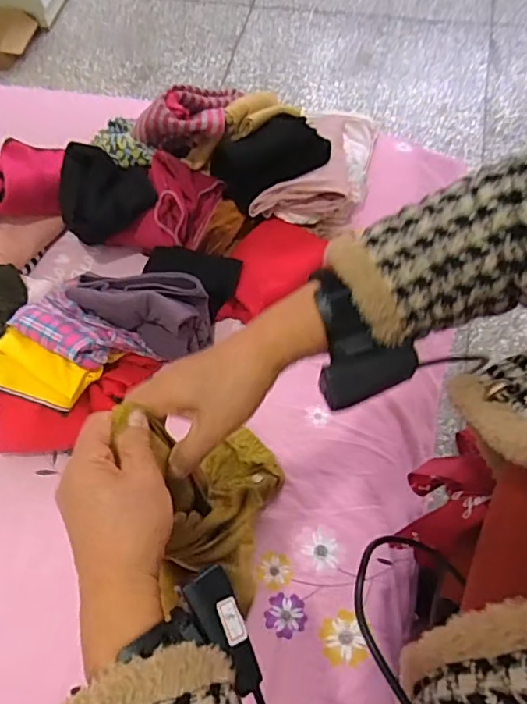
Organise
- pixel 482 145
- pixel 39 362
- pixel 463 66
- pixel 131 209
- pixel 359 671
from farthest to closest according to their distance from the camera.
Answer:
1. pixel 463 66
2. pixel 482 145
3. pixel 131 209
4. pixel 39 362
5. pixel 359 671

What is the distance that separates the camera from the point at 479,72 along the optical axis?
6.079 ft

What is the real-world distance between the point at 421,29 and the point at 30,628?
220.2 centimetres

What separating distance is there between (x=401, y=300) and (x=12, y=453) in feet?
2.36

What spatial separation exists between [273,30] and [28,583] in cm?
207.4

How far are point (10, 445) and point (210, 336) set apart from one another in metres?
0.36

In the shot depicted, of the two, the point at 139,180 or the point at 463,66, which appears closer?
the point at 139,180

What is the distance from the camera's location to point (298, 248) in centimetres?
92.3

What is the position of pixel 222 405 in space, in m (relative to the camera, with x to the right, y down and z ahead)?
(-0.029, 0.037, 0.383)

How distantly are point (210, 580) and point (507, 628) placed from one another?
0.545 feet

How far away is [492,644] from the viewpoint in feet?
0.81

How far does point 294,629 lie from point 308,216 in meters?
0.68

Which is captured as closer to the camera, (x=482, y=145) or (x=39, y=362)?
(x=39, y=362)

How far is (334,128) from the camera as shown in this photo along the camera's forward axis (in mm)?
1081

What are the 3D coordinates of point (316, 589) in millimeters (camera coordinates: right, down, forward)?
(74, 335, 771)

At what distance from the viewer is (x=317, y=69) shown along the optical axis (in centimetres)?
197.1

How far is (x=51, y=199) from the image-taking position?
3.295ft

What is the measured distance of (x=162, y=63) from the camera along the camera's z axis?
205.5cm

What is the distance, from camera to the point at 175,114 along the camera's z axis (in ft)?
3.04

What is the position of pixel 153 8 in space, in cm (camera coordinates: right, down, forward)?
(-43.8, -137.2, 218.4)

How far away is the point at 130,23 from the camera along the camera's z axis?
216.6 cm

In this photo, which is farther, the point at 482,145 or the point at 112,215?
the point at 482,145

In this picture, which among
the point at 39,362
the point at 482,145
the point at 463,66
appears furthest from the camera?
the point at 463,66
